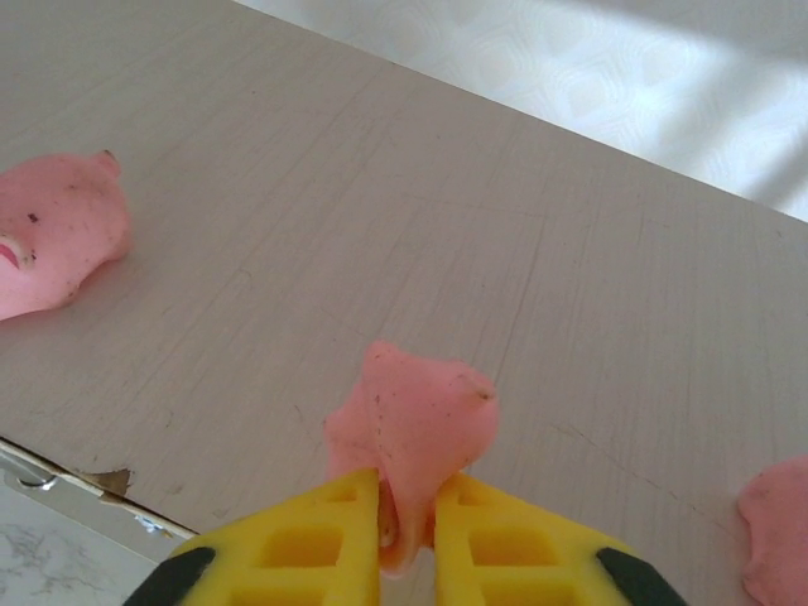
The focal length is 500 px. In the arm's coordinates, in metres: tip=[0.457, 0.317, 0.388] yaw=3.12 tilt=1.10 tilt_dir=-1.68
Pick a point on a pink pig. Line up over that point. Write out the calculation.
Pink pig: at (66, 221)
Where the gripper would land: (406, 498)
Offset right in the picture: about -0.082 m
Offset up in the picture: about 0.057 m
Picture right, in the arm's axes = (cos(yaw), sin(yaw)) = (cos(3.12), sin(3.12)) = (-1.000, 0.022)
Picture up, in the arm's axes = (-sin(yaw), cos(yaw)) = (-0.022, -1.000)
Move = offset right * picture right + offset up * picture up = -0.082 * (-1.000, 0.022) + 0.057 * (-0.022, -1.000) = (0.081, -0.059) m
Target = tip + move = (0.457, 0.317) + (0.081, -0.059) = (0.538, 0.258) m
Length of the move = sqrt(0.081^2 + (-0.059)^2) = 0.100 m
Lined up already (within 0.02 m)? 0.100 >= 0.02, so no
